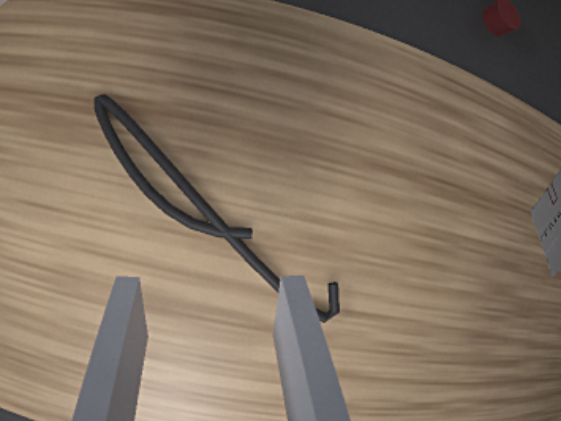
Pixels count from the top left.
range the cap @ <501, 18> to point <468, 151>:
83 mm
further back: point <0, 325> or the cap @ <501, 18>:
The cap @ <501, 18>
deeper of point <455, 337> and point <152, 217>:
Point <455, 337>
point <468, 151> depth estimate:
180 mm
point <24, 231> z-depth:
137 mm
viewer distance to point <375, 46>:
166 mm
